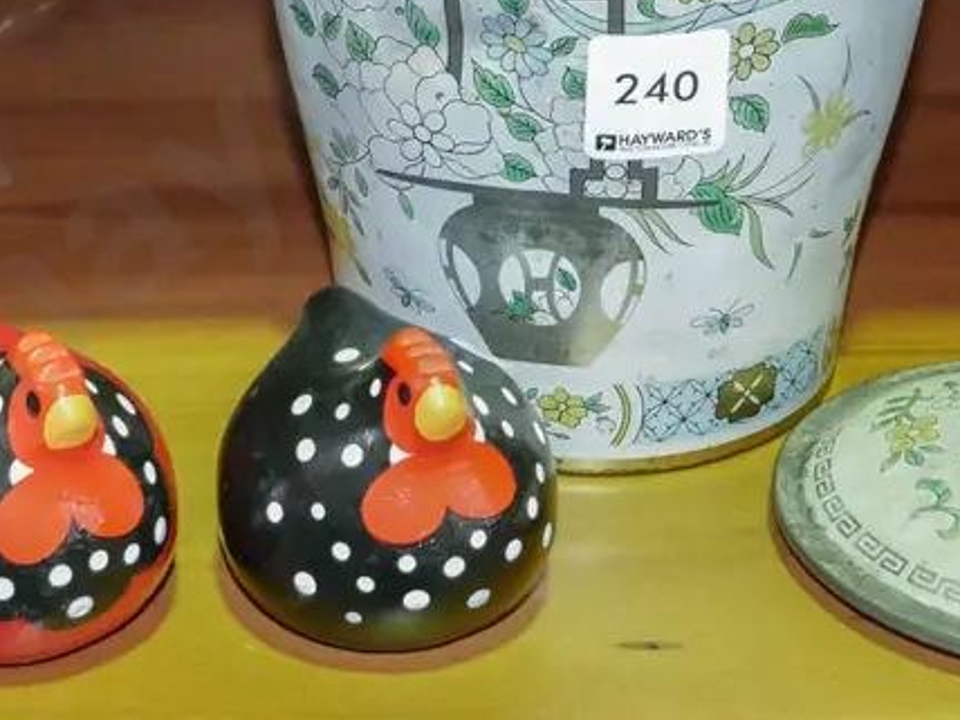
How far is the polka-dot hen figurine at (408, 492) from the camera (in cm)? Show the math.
Opposite edges: (348, 288), (348, 651)
Physical size ≈ 7.0 cm
Size in pixels = 651 - 288 = 363 px
Focal length ≈ 2650 px
Depth = focal length · physical size / size in pixels = 2650 · 7.0 / 363 = 51.1 cm
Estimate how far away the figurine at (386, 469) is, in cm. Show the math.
Opposite edges: (349, 288), (349, 652)
Physical size ≈ 7.1 cm
Size in pixels = 652 - 288 = 364 px
Depth = focal length · physical size / size in pixels = 2650 · 7.1 / 364 = 51.7 cm
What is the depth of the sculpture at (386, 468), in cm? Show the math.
Opposite edges: (354, 291), (354, 652)
Physical size ≈ 7.0 cm
Size in pixels = 652 - 291 = 361 px
Depth = focal length · physical size / size in pixels = 2650 · 7.0 / 361 = 51.4 cm
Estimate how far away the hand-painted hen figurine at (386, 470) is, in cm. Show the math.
Opposite edges: (347, 288), (347, 651)
Physical size ≈ 7.0 cm
Size in pixels = 651 - 288 = 363 px
Depth = focal length · physical size / size in pixels = 2650 · 7.0 / 363 = 51.1 cm
